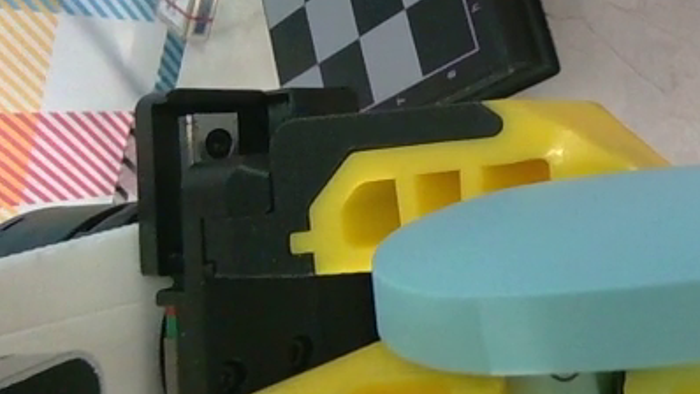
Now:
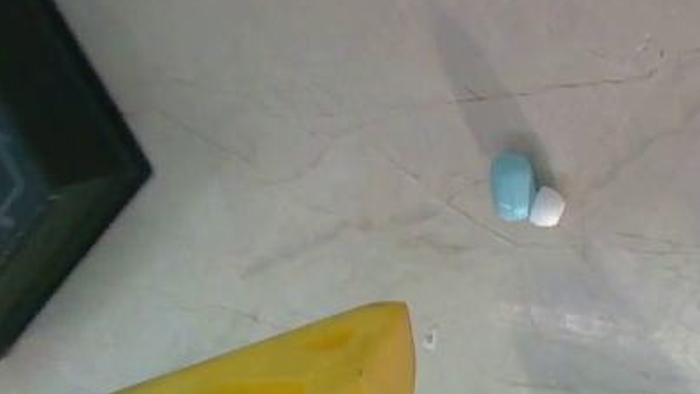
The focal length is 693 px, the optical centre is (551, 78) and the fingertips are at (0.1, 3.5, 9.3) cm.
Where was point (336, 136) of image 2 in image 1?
out of view
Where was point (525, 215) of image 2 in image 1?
out of view
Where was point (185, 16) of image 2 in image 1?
out of view
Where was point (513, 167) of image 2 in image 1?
out of view
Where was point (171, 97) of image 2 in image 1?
[602, 16]
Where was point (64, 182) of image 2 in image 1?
[515, 59]
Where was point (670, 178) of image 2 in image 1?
out of view
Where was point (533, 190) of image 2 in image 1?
out of view
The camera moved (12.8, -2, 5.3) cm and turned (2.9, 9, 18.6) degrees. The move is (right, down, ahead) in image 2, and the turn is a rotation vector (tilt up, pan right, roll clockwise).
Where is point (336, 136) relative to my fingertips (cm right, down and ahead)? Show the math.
Match in image 1: out of view, so can't triangulate
Depth by eye ≈ 26.1 cm
Right of the camera = (x - centre x) × depth / focal length = (336 - 551) × 26.1 / 693 = -8.1 cm
Down from the camera = (y - centre y) × depth / focal length = (136 - 78) × 26.1 / 693 = 2.2 cm
From the fingertips = (right, down, depth) - fingertips = (-8.1, 2.2, 26.1) - (0.1, 3.5, 9.3) = (-8.2, -1.3, 16.8) cm
Between the fingers? no
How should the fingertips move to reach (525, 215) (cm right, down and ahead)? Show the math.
Match in image 1: out of view, so can't triangulate
Depth by eye ≈ 21.8 cm
Right of the camera = (x - centre x) × depth / focal length = (525 - 551) × 21.8 / 693 = -0.8 cm
Down from the camera = (y - centre y) × depth / focal length = (215 - 78) × 21.8 / 693 = 4.3 cm
From the fingertips = (right, down, depth) - fingertips = (-0.8, 4.3, 21.8) - (0.1, 3.5, 9.3) = (-0.9, 0.8, 12.5) cm
Between the fingers? no
